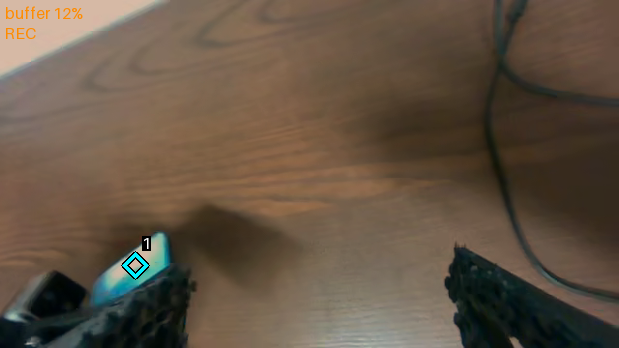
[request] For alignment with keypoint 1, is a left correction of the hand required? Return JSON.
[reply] {"estimate": true}
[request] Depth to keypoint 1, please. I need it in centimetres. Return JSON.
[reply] {"estimate_cm": 25.8}
